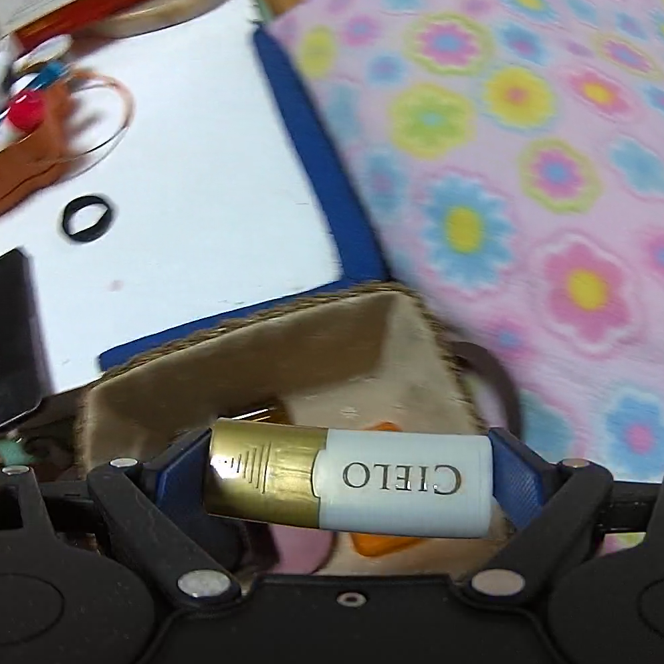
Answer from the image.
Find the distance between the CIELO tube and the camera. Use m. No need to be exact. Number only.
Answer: 0.12
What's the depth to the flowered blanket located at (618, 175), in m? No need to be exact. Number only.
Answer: 0.27
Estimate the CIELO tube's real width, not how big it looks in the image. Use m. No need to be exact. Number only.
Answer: 0.03
